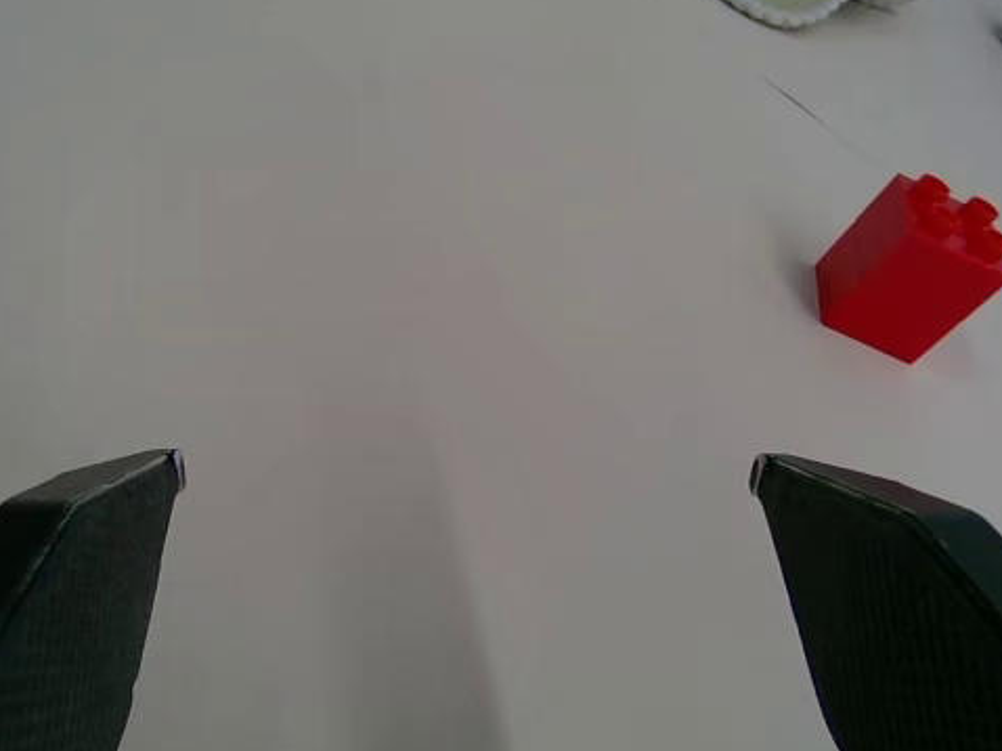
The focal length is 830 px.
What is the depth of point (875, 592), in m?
0.074
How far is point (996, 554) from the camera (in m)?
0.066
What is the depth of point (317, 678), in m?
0.132
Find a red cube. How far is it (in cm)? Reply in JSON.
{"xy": [915, 263], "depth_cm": 22.7}
